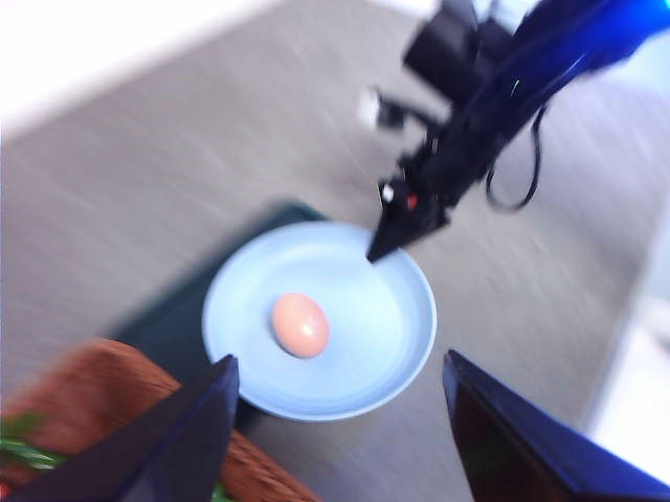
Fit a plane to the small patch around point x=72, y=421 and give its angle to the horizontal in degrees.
~67 degrees
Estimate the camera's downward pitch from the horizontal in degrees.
~49 degrees
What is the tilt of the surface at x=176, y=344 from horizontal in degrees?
~2 degrees
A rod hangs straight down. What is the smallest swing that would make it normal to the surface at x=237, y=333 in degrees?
~24 degrees
